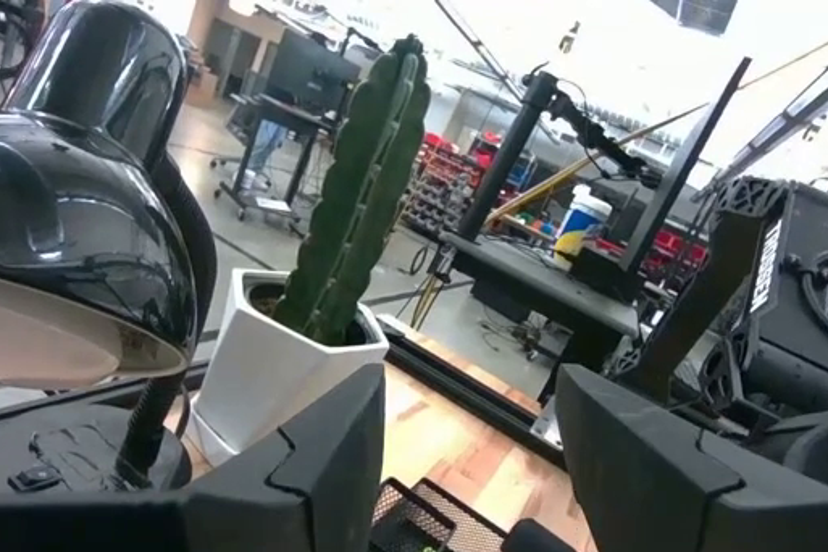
Seen from the camera, does reaching the black lamp from its left put the hand between the cactus and the black lamp?
No.
A vertical partition drawn in the image halfway between the cactus and the black lamp splits the picture in two. Which part holds the cactus: left or right?
Right.
